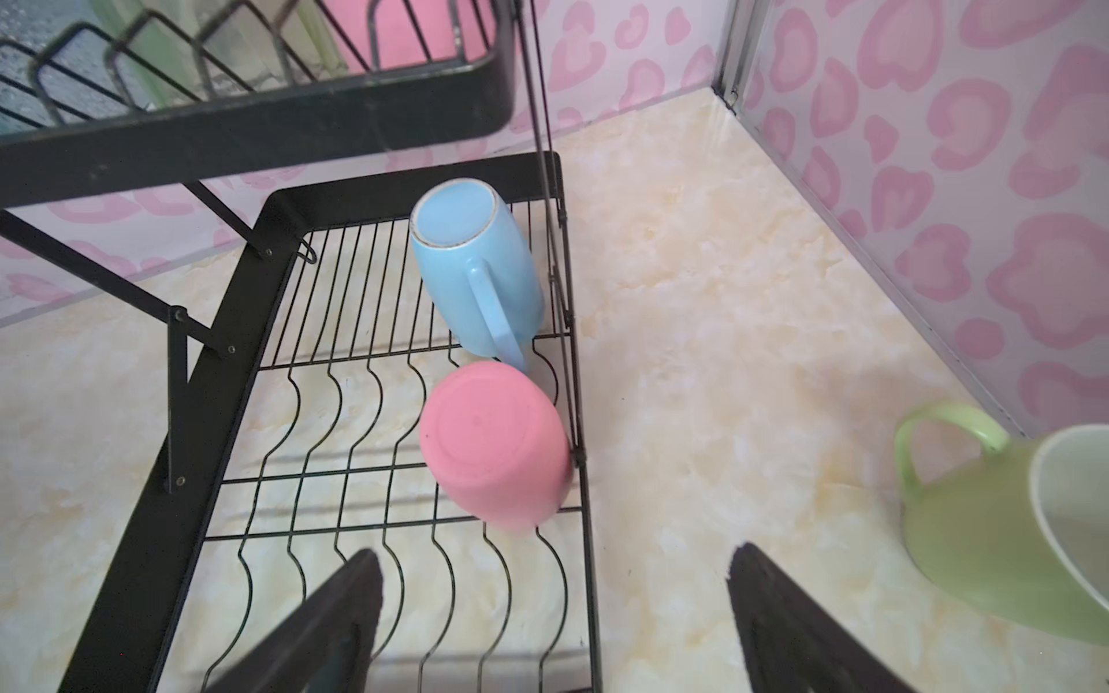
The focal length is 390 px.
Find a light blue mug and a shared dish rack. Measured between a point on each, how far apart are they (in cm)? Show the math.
Light blue mug: pixel (471, 253), depth: about 23.0 cm
Shared dish rack: pixel (290, 477), depth: about 29.5 cm
Gap in the image plane: about 20.9 cm
Depth gap = 29.5 - 23.0 = 6.5 cm
Distance = sqrt(gap in the image plane^2 + depth gap^2) = sqrt(20.9^2 + 6.5^2) = 21.9 cm
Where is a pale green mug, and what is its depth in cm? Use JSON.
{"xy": [1007, 528], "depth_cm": 17.3}
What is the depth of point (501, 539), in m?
0.257
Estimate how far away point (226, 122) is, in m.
0.101
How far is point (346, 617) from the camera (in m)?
0.080
